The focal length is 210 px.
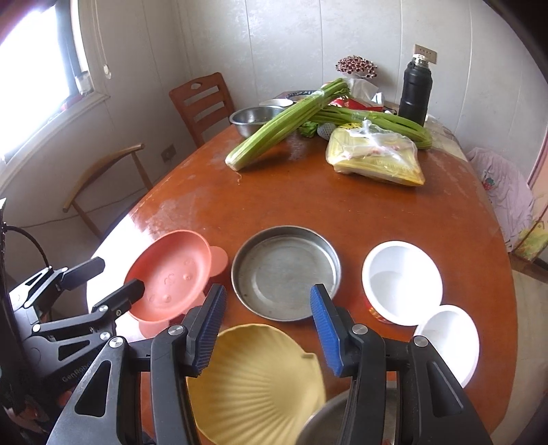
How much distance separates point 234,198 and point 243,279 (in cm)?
17.4

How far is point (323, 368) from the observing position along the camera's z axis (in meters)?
0.197

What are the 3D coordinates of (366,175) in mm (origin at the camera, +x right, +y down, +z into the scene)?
(193, -119, 382)

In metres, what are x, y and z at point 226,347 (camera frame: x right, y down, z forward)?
(-0.047, 0.123, 0.203)

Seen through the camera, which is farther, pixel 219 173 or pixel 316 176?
pixel 219 173

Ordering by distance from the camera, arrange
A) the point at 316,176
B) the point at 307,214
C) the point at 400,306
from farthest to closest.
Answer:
the point at 316,176
the point at 307,214
the point at 400,306

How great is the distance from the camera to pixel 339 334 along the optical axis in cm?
7.4

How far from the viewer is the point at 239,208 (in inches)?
14.55

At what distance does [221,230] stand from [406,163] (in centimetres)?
38.2

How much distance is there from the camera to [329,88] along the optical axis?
442mm

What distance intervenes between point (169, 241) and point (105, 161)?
2.700 ft

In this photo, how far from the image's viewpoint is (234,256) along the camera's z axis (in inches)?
12.01

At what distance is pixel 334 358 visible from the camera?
0.069 metres

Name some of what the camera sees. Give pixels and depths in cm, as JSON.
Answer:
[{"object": "round steel pan", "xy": [286, 270], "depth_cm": 28.1}, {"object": "yellow shell-shaped plate", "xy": [253, 383], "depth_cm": 18.1}]

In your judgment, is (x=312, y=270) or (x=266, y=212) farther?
(x=266, y=212)

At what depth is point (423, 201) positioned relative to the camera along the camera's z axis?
1.142ft

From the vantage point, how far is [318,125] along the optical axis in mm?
502

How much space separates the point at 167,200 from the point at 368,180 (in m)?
0.423
